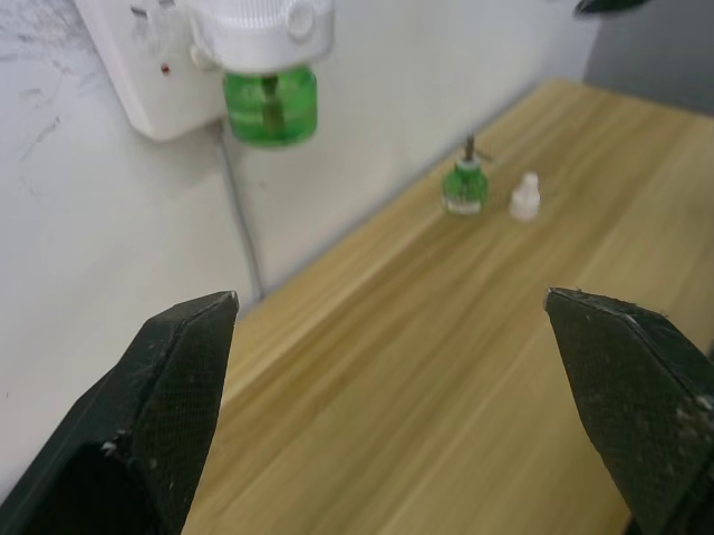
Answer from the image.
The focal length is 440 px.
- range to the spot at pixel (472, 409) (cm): 31.1
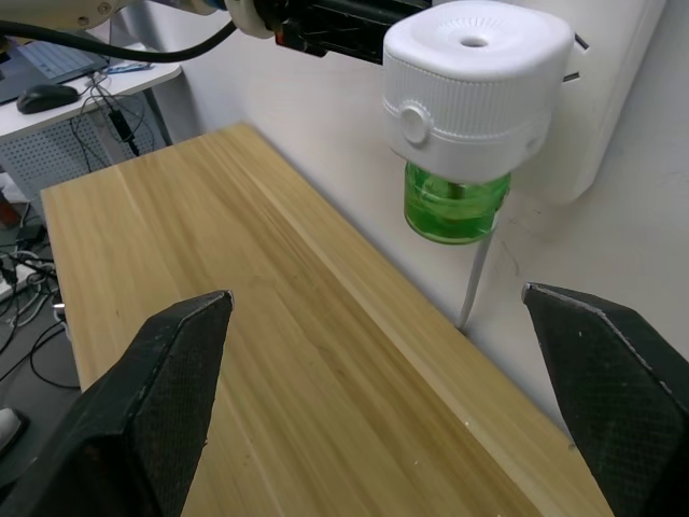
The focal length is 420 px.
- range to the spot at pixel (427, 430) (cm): 32.0
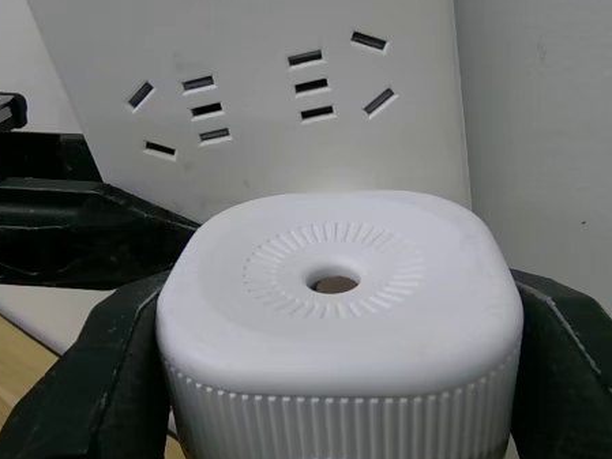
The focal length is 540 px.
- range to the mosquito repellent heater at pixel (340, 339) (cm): 7.0
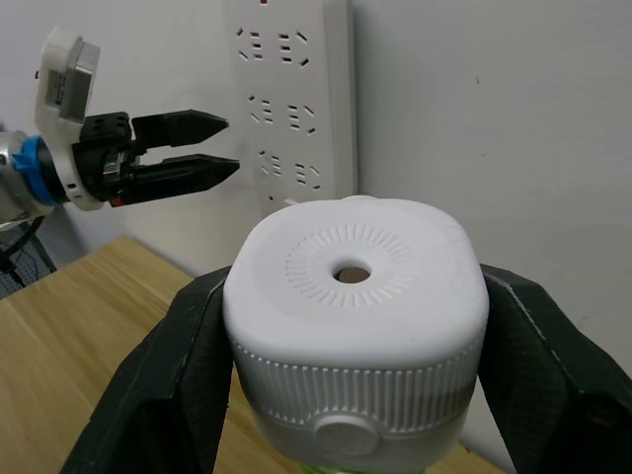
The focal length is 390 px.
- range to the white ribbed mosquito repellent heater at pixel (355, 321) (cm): 7.1
